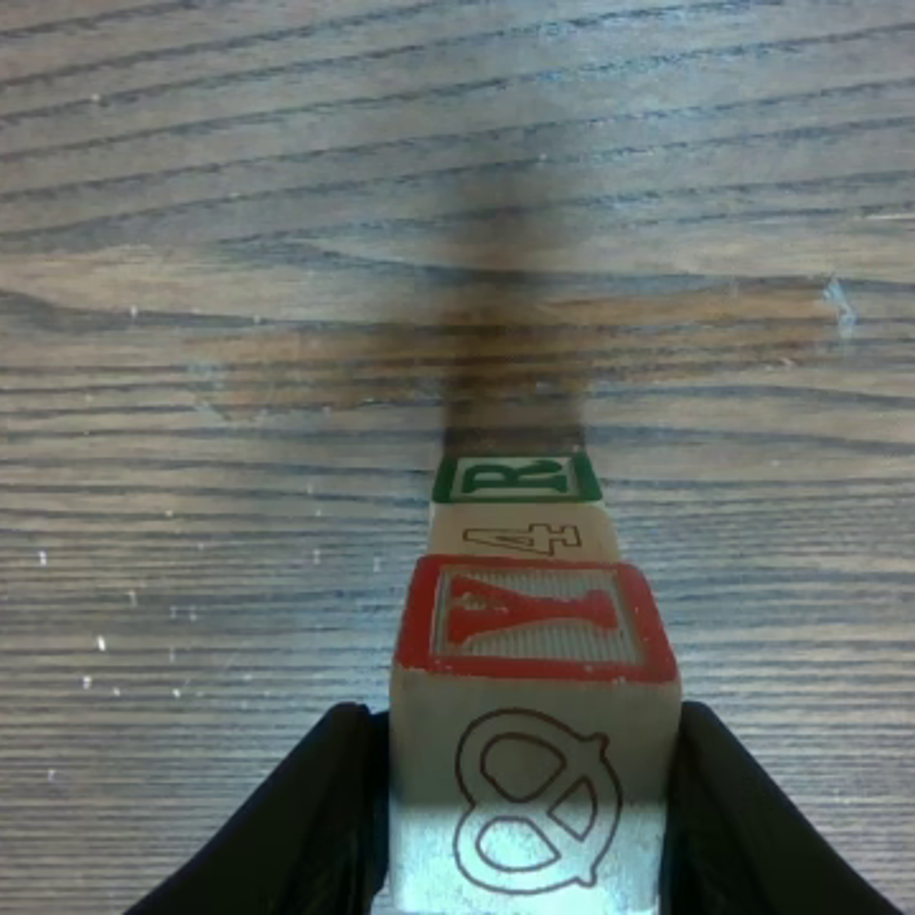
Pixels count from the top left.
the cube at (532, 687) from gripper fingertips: 0.014 m
